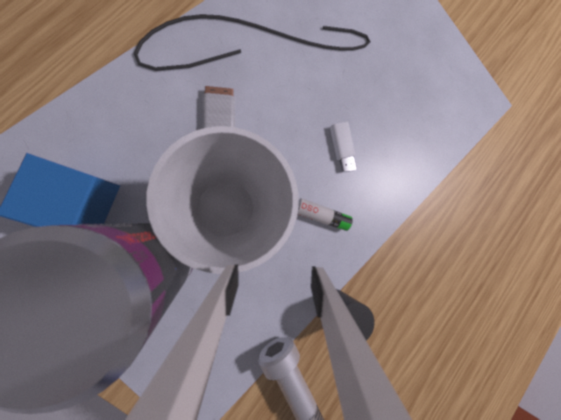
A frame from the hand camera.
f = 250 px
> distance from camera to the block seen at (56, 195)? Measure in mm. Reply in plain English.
In this image, the depth of the block seen at (56, 195) is roughly 152 millimeters.
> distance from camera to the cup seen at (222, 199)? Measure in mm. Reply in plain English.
In this image, the depth of the cup seen at (222, 199) is roughly 208 millimeters.
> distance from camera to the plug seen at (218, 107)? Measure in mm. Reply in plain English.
In this image, the depth of the plug seen at (218, 107) is roughly 205 millimeters.
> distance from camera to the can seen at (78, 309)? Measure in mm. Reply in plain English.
In this image, the depth of the can seen at (78, 309) is roughly 71 millimeters.
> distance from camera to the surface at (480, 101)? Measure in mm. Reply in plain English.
In this image, the depth of the surface at (480, 101) is roughly 276 millimeters.
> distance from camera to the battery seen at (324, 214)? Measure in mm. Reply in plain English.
In this image, the depth of the battery seen at (324, 214) is roughly 216 millimeters.
